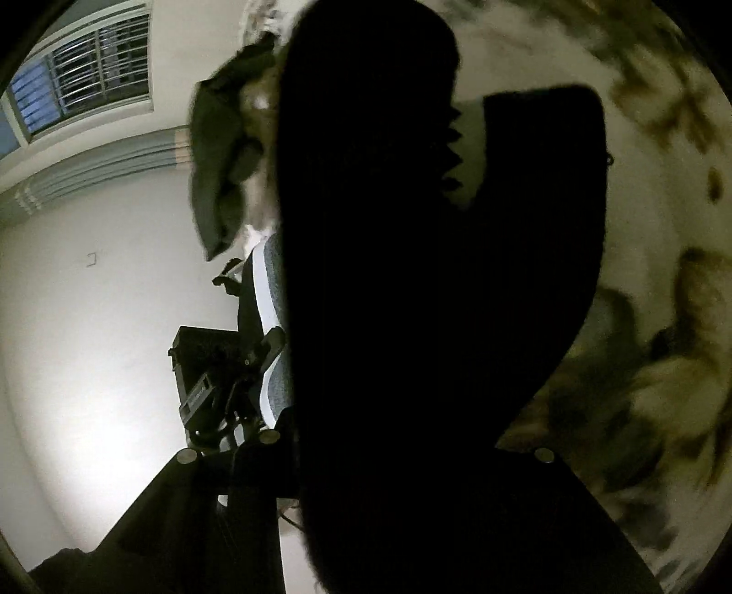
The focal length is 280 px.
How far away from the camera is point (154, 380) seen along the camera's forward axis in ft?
4.948

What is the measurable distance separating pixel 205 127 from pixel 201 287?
5.728 feet

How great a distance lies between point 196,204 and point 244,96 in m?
0.177

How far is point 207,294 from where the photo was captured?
1.774 meters

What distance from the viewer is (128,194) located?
5.165 ft

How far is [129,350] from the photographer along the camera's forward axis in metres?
1.455

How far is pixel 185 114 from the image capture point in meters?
1.410

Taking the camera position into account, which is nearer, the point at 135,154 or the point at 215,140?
the point at 215,140

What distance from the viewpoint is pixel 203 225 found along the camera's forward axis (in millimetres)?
395

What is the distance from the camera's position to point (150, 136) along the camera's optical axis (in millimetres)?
1359

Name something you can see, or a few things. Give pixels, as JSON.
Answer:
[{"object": "barred window", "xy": [86, 86]}, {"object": "pale wall", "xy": [91, 320]}, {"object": "black silhouette", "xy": [411, 320]}]

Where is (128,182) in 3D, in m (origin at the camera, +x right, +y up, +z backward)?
(-1.845, 1.046, -1.577)

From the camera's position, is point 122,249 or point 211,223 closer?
point 211,223

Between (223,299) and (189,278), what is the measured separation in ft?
0.951

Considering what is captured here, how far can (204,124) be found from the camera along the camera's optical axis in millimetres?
256

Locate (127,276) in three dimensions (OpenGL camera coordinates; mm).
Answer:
(-1608, 258, -1518)

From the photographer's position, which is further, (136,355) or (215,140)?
(136,355)

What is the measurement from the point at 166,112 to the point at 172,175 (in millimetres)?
565
